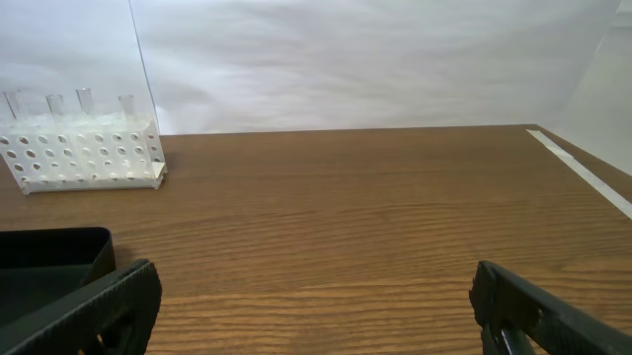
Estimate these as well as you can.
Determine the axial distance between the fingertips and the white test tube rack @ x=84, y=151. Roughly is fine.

28 centimetres

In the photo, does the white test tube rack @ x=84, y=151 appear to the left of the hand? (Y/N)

Y

